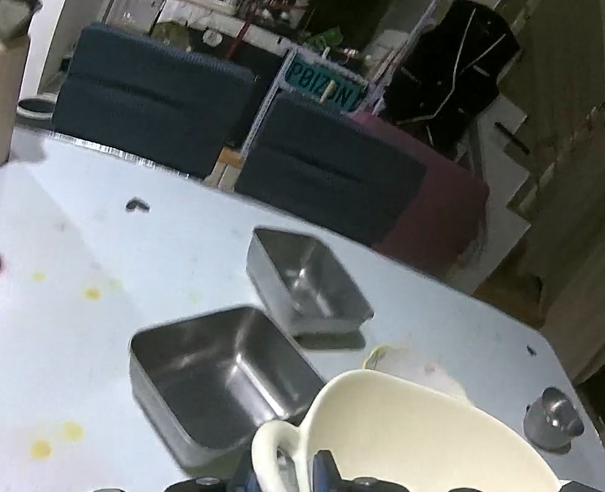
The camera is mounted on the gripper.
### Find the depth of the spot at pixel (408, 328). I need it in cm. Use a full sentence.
The distance between the lens and the spot at pixel (408, 328) is 55.9 cm.

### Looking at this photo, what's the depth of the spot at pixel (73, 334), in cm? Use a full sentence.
From the viewpoint of this photo, the spot at pixel (73, 334) is 31.7 cm away.

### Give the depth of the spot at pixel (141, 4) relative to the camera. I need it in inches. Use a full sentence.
The depth of the spot at pixel (141, 4) is 79.9 in.

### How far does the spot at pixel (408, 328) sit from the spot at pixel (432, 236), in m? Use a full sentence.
The spot at pixel (432, 236) and the spot at pixel (408, 328) are 1.681 m apart.

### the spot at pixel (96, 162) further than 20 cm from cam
Yep

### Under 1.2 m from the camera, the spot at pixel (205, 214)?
Yep

